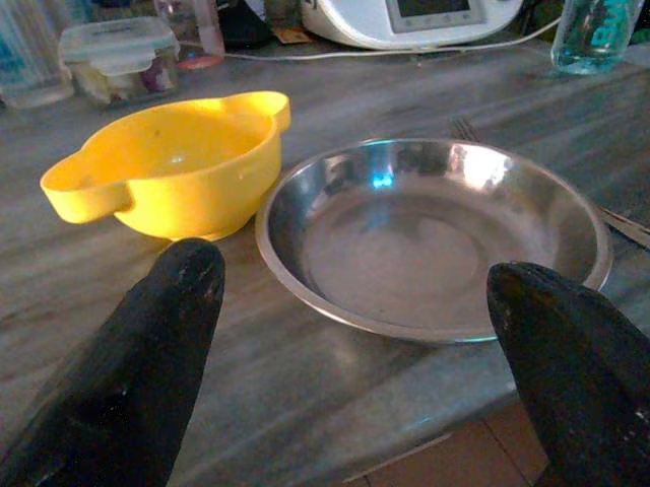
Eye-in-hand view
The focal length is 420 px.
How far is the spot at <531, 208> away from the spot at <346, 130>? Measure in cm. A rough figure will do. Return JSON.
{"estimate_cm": 18}
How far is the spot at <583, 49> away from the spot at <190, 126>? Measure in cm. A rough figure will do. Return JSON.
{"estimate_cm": 40}
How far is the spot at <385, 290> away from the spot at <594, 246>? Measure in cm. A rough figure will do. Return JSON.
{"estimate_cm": 9}
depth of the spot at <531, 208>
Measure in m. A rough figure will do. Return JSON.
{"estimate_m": 0.22}
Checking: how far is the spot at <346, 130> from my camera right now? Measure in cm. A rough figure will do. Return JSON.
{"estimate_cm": 35}
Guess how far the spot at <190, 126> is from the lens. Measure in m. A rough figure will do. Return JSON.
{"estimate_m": 0.26}
